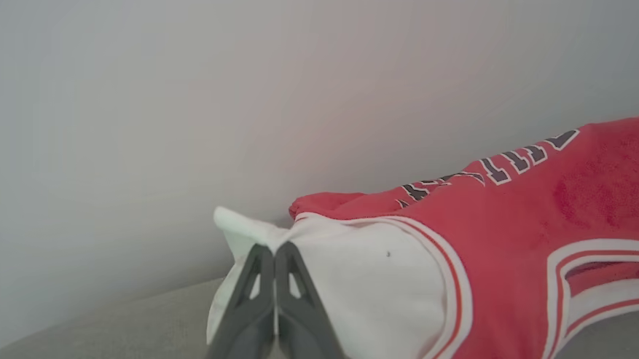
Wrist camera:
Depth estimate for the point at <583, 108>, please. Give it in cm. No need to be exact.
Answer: 42 cm
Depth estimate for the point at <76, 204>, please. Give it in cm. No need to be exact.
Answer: 31 cm
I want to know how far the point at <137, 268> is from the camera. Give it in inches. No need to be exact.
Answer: 15 in
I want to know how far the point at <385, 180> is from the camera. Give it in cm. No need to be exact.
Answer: 40 cm
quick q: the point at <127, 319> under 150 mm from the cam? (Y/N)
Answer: N
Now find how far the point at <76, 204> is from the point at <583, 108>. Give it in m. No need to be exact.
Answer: 0.54 m
